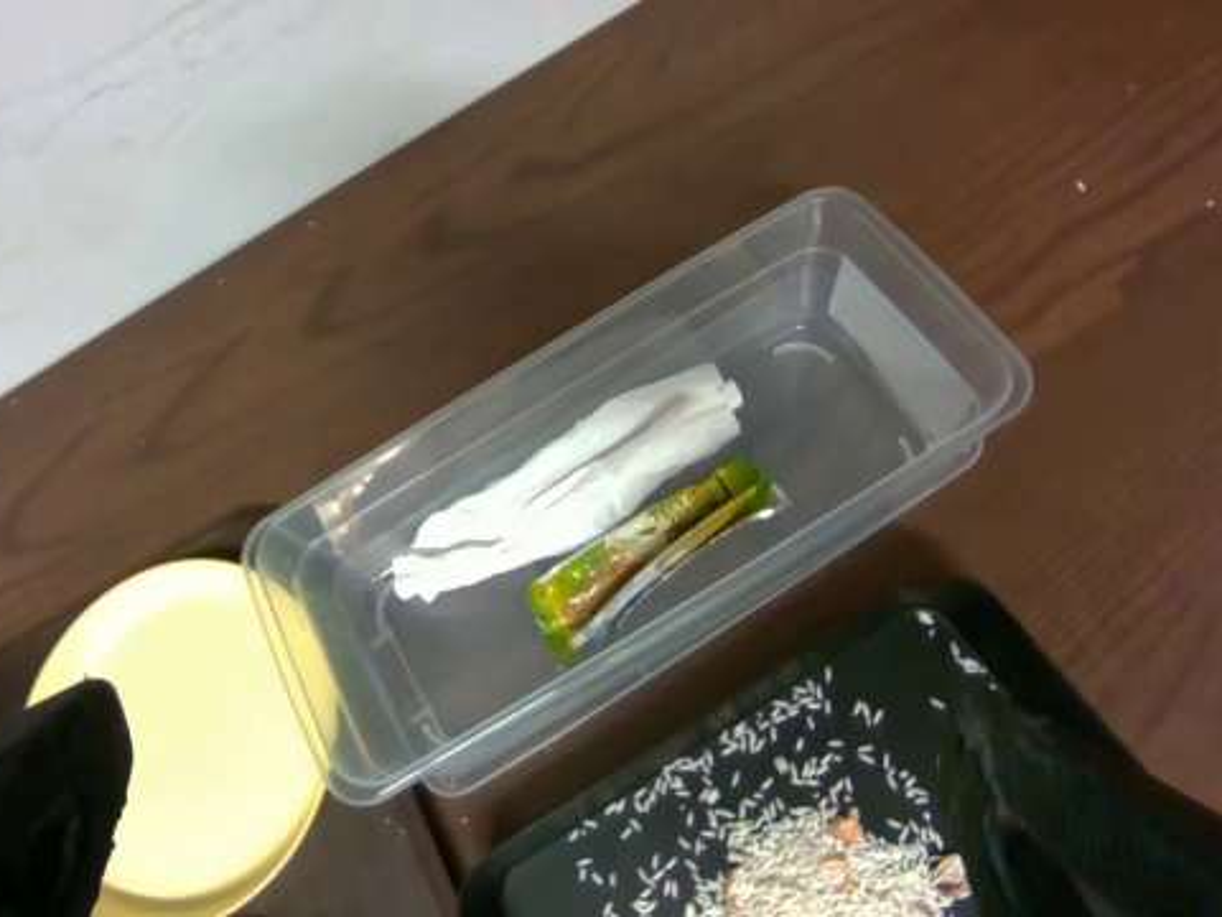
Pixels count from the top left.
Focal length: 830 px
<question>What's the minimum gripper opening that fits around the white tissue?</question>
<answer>~5.5 centimetres</answer>
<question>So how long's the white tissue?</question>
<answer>~20.0 centimetres</answer>
